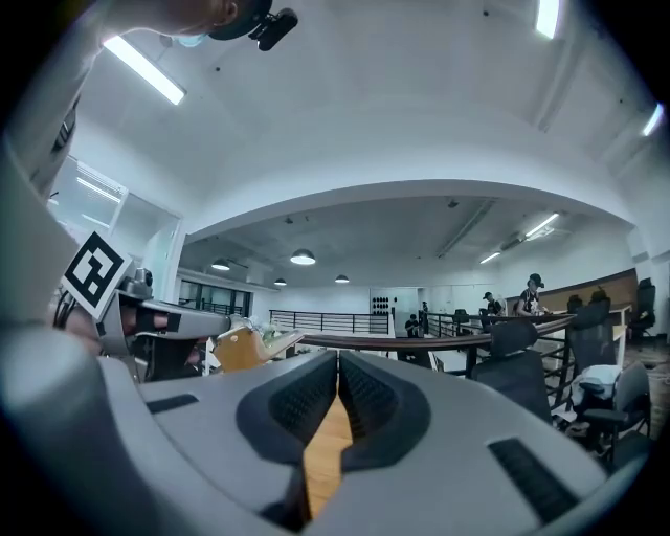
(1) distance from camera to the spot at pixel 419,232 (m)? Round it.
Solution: Approximately 4.4 metres
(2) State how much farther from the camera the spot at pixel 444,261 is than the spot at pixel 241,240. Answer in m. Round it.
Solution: Approximately 0.8 metres
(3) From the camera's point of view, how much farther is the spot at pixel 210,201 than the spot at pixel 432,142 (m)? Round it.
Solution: Approximately 0.8 metres
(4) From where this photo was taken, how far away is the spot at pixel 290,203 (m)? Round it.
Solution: Approximately 1.4 metres
